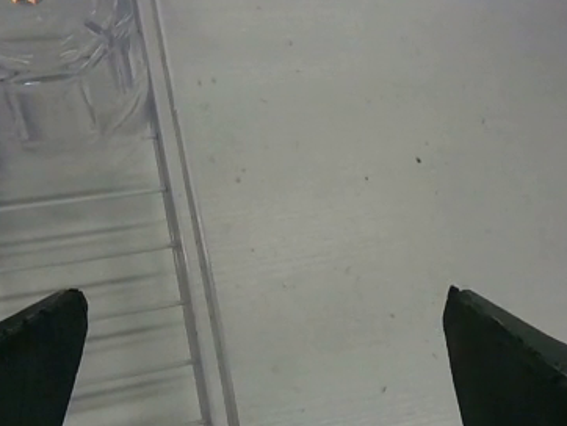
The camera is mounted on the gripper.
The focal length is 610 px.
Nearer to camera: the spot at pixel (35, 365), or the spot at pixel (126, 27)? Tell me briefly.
Should be the spot at pixel (35, 365).
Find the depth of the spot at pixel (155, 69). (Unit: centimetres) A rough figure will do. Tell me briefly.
34 centimeters.
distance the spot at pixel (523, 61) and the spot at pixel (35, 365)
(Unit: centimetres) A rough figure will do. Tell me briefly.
Around 37 centimeters, point to point.
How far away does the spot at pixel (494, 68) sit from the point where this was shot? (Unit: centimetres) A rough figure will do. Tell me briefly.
Looks like 39 centimeters.
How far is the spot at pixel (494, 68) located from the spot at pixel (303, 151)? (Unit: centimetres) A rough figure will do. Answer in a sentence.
That's roughly 14 centimeters.
